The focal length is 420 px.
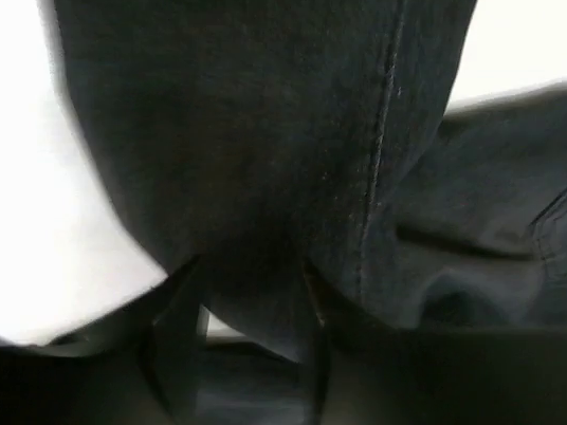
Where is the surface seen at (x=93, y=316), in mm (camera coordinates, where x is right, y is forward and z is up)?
(-105, 223, -57)

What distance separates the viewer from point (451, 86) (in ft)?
0.577

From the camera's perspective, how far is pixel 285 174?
0.184m

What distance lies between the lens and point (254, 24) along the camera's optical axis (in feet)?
0.478

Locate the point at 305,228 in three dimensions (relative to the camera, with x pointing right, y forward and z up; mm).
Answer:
(10, 199, -8)

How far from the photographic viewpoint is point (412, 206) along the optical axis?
212 mm

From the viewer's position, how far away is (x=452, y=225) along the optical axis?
223 mm

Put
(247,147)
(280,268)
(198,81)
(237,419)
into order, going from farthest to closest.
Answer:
(237,419)
(280,268)
(247,147)
(198,81)

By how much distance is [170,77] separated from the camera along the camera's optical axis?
15.1cm

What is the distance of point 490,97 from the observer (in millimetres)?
182

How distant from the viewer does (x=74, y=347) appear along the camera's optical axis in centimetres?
6.5

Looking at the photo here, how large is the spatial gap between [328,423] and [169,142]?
12.8cm

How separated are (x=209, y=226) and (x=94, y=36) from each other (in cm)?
8.8

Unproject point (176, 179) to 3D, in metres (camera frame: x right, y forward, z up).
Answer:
(-0.045, 0.173, 0.014)

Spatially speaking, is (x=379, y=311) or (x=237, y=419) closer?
(x=379, y=311)

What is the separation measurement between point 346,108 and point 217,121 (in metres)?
0.053

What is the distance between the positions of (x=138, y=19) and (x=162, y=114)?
0.115ft

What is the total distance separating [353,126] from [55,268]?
155 mm

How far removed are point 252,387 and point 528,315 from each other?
186 mm

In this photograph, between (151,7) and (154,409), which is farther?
(151,7)

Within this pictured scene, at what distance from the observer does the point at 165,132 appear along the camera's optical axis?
163 millimetres

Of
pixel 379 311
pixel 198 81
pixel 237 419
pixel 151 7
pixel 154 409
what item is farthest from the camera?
pixel 237 419

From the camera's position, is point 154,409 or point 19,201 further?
point 19,201
